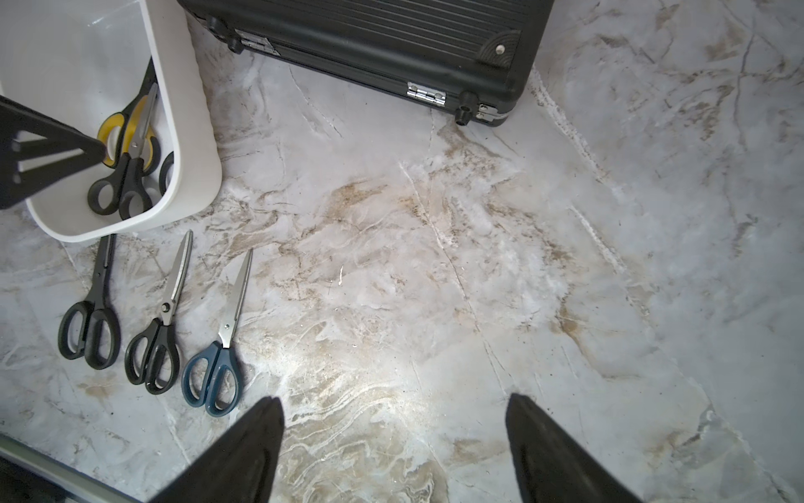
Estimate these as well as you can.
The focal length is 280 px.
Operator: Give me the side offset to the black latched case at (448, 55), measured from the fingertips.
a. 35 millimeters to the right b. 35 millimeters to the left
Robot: a. 35 millimeters to the right
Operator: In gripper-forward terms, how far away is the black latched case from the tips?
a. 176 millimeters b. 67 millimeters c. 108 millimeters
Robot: a. 176 millimeters
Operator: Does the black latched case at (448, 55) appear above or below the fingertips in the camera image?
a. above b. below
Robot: a. above
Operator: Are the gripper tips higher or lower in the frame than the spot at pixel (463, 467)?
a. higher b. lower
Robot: a. higher
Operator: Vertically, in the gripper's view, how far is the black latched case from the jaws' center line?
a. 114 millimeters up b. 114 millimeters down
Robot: a. 114 millimeters up
